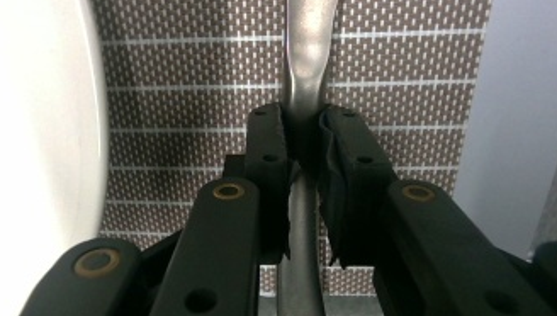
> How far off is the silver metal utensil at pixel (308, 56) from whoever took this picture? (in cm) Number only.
9.4
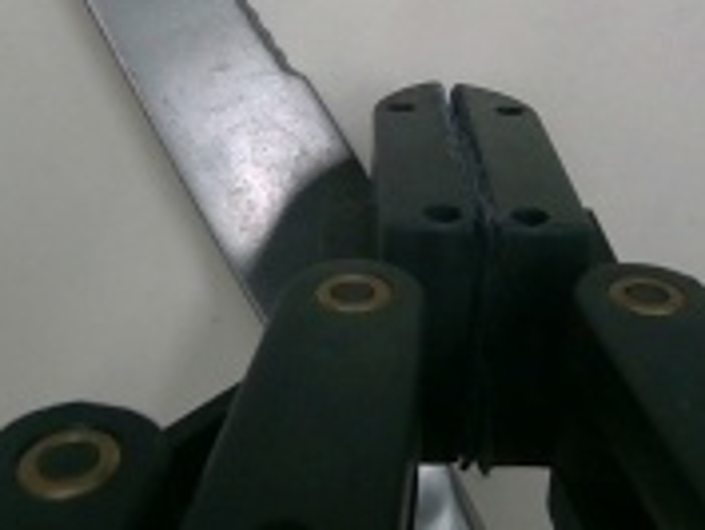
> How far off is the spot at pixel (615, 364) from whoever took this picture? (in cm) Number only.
6.6
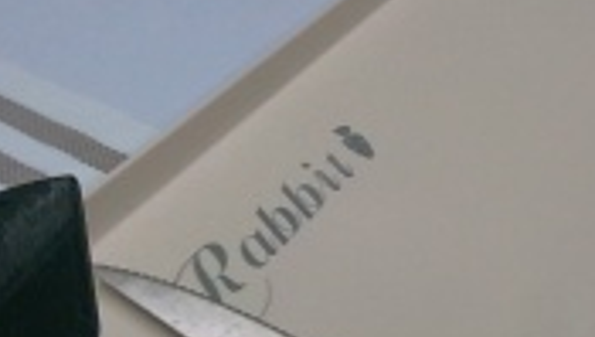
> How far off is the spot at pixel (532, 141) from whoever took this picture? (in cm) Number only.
26.6
